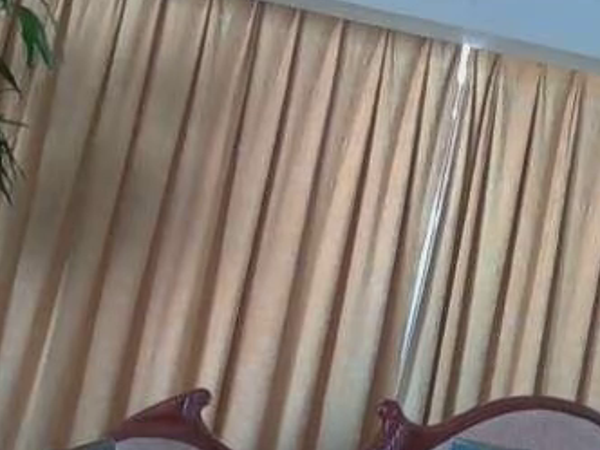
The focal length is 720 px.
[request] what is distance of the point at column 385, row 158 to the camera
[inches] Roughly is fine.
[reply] 110
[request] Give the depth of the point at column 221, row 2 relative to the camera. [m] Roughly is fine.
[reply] 2.81
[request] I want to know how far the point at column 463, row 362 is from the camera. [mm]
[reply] 2723
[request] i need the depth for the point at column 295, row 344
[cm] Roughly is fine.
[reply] 263
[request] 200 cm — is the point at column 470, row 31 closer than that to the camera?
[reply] No
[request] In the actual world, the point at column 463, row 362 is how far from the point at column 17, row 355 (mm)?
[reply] 1672
